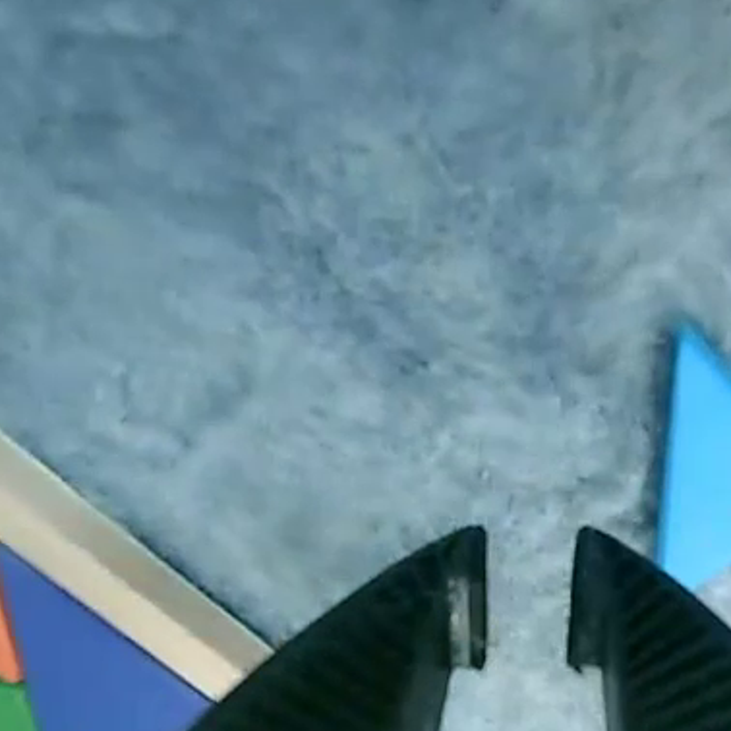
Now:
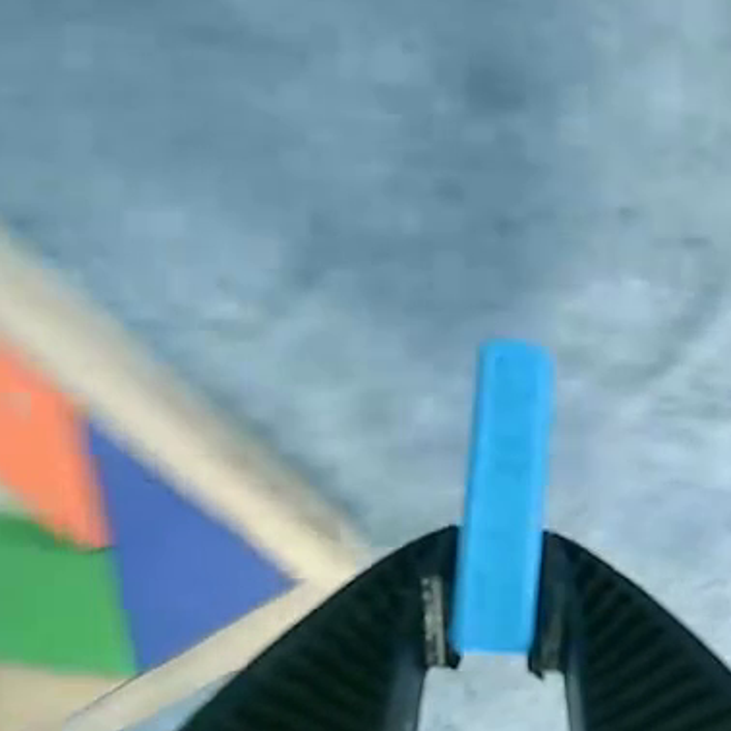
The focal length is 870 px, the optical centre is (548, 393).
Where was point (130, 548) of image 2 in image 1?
[45, 678]
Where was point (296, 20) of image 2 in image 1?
[189, 167]
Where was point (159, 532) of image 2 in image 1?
[74, 661]
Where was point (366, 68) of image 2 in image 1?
[258, 208]
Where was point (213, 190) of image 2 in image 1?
[118, 324]
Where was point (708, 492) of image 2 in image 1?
hidden
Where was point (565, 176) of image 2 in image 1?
[456, 302]
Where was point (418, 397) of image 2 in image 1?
[330, 516]
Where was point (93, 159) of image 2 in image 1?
[1, 299]
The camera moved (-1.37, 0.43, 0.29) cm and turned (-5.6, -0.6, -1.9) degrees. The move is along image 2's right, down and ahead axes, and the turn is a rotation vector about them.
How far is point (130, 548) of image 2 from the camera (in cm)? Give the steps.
In image 1: (45, 678)
Lens distortion: small
With the camera's turn undone = (45, 678) rotated by (5.6, 0.6, 1.9) degrees = (62, 569)
Parallax in x = 62 - 130 = -68 px
Pixels from centre = 62 - 548 = -486 px
Depth = (focal length × move right - pixels from centre × move ahead) / parallax = (870 × (-1.37) - (-486) × 0.29) / (-68) = (-1191.9 - (-140.94)) / (-68) = -1050.96 / (-68) = 15.5 cm
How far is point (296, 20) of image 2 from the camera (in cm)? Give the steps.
In image 1: (189, 167)
Lens distortion: small
With the camera's turn undone = (189, 167) rotated by (5.6, 0.6, 1.9) degrees = (198, 63)
Parallax in x = 198 - 296 = -98 px
Pixels from centre = 198 - 548 = -350 px
Depth = (focal length × move right - pixels from centre × move ahead) / parallax = (870 × (-1.37) - (-350) × 0.29) / (-98) = (-1191.9 - (-101.5)) / (-98) = -1090.4 / (-98) = 11.1 cm
